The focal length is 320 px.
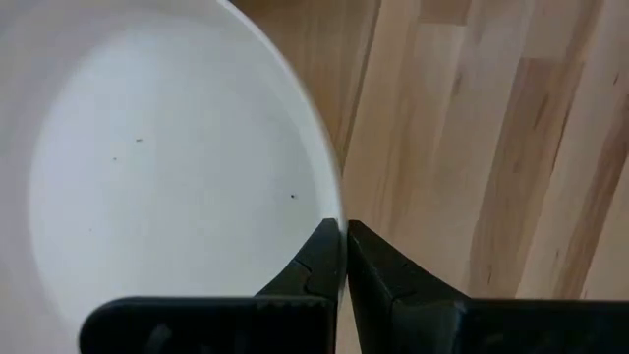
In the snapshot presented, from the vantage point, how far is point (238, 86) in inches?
4.90

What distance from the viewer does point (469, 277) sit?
27.7 cm

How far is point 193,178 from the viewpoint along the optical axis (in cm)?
13.6

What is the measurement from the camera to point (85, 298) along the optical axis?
155 mm

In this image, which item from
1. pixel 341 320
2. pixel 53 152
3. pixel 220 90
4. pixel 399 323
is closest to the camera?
pixel 399 323

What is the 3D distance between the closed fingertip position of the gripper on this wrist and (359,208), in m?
0.186

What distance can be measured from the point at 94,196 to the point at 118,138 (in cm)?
3.2

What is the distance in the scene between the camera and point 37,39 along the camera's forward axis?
13.8cm

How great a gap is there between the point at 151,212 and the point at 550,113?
0.934 ft

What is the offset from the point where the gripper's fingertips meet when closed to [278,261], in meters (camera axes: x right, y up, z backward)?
(-0.025, -0.014, -0.018)

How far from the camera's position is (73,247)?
0.155m

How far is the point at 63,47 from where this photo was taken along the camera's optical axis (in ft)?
0.456

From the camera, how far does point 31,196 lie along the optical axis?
0.155m

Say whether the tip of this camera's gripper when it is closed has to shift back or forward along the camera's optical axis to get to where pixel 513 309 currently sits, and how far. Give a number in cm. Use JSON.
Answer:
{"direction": "back", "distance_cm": 7.4}

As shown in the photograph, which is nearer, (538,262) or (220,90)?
(220,90)

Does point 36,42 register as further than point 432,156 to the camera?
No

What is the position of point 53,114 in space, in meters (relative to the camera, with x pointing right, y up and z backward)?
(-0.124, 0.031, -0.148)

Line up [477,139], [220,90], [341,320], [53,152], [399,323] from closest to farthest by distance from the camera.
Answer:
[399,323] → [220,90] → [53,152] → [477,139] → [341,320]

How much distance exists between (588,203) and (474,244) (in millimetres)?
90

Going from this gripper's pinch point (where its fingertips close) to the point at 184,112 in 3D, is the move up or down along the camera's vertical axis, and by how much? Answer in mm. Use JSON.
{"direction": "up", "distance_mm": 47}

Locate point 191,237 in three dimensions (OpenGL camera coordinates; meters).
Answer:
(-0.055, -0.026, -0.140)

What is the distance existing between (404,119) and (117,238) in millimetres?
225

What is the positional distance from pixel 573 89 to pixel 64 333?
362 mm

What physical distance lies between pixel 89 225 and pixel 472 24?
0.958ft

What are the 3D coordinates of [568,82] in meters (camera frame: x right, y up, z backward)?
(0.192, 0.074, -0.240)

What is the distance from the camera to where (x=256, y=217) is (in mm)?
130

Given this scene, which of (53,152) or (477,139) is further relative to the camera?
(477,139)
